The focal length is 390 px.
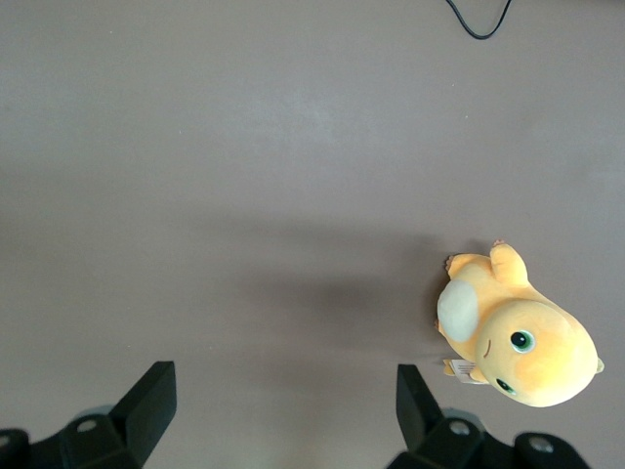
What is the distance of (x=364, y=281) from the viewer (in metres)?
0.597

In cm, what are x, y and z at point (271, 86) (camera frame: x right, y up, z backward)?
(-6.5, 20.2, -54.0)

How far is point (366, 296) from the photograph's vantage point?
1.977 ft

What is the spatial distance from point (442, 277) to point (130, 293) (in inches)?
18.86

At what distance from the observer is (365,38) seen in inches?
20.86

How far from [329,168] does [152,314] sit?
352mm

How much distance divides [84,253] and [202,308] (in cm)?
19.1

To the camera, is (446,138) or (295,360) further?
(295,360)

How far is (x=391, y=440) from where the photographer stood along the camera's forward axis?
2.228 ft

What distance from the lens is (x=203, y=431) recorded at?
25.24 inches

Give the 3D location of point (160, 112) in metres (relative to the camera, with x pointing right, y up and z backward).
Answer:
(-0.220, 0.166, -0.543)

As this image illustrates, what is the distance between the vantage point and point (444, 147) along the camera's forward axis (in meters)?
0.556

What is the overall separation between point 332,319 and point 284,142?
0.924 ft

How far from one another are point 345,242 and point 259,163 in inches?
6.77

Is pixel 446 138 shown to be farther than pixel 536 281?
No

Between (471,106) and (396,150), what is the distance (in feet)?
0.391

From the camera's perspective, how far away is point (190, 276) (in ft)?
1.939

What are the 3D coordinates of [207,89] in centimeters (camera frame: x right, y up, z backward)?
(-15.4, 19.7, -53.9)

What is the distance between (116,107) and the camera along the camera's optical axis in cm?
54.2

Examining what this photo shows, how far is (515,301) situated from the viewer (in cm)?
44.2
